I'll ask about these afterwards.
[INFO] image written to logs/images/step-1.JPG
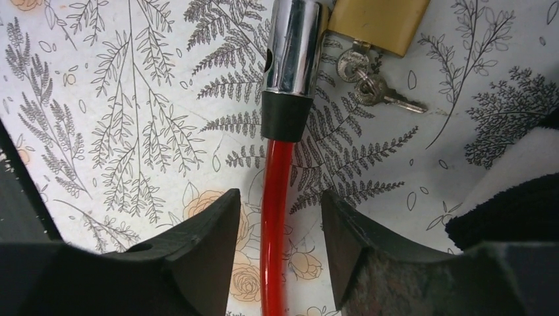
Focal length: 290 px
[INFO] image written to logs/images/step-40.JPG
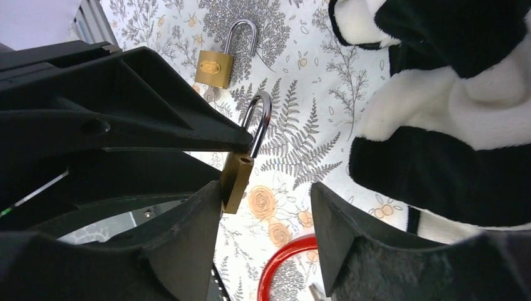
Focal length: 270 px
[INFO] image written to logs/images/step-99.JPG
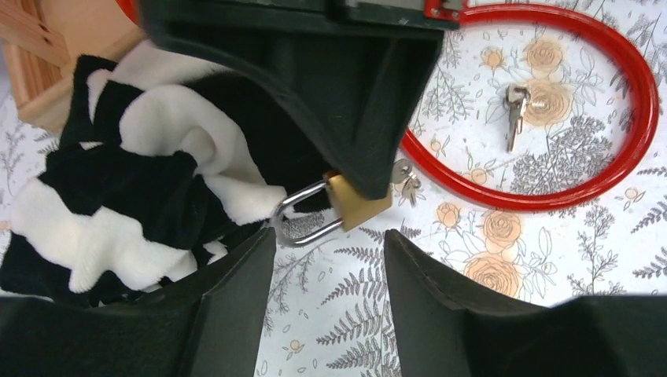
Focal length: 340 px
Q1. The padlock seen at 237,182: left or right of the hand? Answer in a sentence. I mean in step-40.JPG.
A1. Pretty sure it's left.

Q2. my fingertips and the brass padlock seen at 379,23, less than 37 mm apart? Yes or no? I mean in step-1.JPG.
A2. no

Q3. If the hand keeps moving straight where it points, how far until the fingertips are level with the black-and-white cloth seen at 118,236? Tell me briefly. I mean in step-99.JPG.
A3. 36 mm in the pointing direction.

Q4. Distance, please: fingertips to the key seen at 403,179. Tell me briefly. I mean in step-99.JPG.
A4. About 143 mm from the key seen at 403,179.

